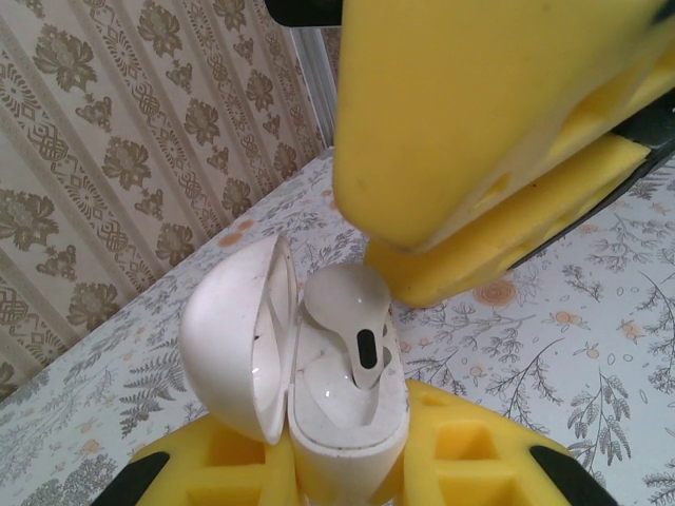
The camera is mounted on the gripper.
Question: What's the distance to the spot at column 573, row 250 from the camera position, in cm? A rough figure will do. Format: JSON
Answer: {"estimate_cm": 42}

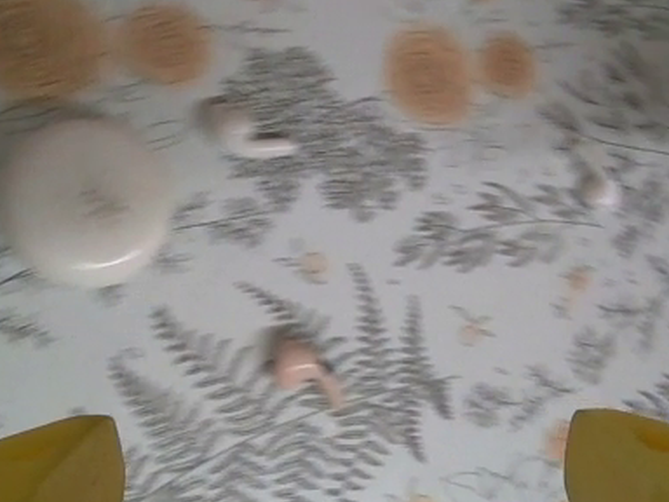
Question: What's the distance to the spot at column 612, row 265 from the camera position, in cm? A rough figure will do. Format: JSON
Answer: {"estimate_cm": 31}

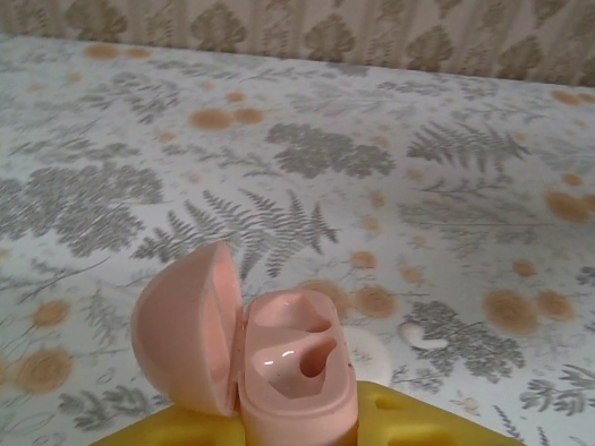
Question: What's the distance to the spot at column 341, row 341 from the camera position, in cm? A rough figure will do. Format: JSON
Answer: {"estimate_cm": 8}

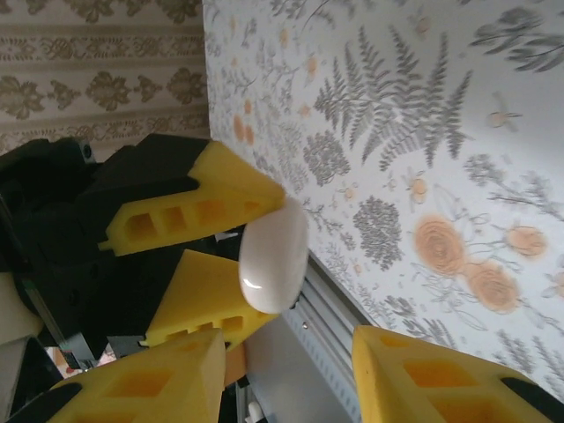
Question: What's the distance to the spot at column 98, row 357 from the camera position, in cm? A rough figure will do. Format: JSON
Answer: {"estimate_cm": 14}

